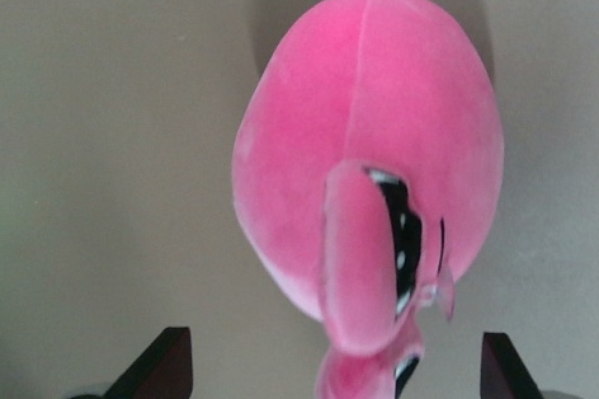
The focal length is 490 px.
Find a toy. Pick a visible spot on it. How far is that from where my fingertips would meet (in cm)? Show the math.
Where the fingertips would meet: at (336, 361), depth ≈ 16.4 cm
Toy: at (391, 188), depth ≈ 17.6 cm
Ahead = object depth − fingertip depth = 17.6 − 16.4 = 1.2 cm
Right of the fingertips ≈ 1.9 cm
Down from the fingertips ≈ -5.8 cm
Straight-line distance = √(ahead² + right² + down²) = √(1.2² + 1.9² + (-5.8)²) = 6.2 cm
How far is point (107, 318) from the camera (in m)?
0.507
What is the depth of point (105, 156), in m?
0.404
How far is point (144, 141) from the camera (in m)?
0.386
